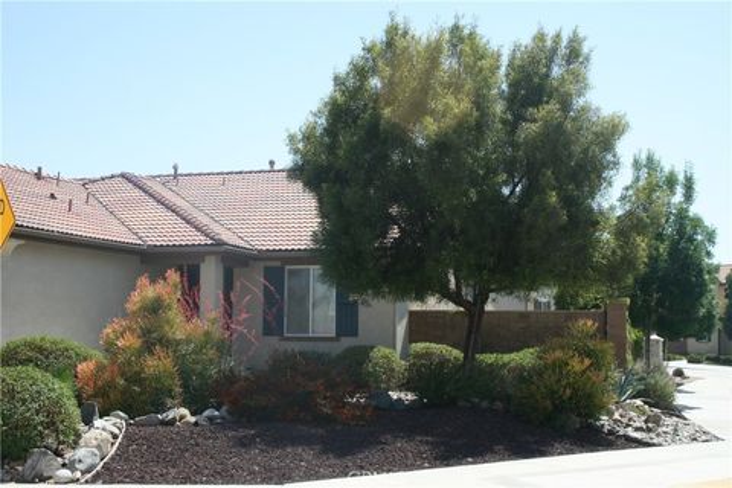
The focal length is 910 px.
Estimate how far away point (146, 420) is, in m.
12.734
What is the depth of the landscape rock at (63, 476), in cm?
1028.9
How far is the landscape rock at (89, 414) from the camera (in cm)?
1252.3
